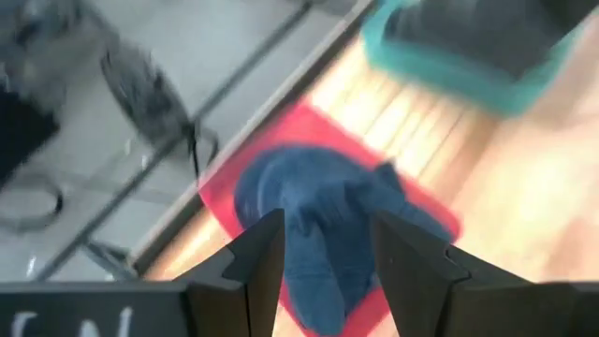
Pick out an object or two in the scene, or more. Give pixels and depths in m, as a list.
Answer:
- blue caps (318, 206): 0.280 m

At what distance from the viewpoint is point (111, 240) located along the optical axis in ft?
4.789

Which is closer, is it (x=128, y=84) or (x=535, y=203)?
(x=535, y=203)

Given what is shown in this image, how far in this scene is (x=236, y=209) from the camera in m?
0.355

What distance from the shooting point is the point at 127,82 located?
1227 millimetres

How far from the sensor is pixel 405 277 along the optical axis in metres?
0.077

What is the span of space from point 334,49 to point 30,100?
2.065 m

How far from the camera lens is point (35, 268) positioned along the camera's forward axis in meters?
1.442

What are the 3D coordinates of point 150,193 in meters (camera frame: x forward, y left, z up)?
(1.530, 0.770, -0.111)

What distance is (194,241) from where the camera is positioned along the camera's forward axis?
411mm

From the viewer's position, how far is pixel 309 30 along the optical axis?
1.857m

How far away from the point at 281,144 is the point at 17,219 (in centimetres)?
193.5

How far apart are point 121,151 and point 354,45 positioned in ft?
5.155

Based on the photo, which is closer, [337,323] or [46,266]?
[337,323]

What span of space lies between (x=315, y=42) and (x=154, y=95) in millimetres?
1000

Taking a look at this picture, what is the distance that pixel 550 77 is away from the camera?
0.363 metres

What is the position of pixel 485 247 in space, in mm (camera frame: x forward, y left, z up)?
(335, -205, -85)
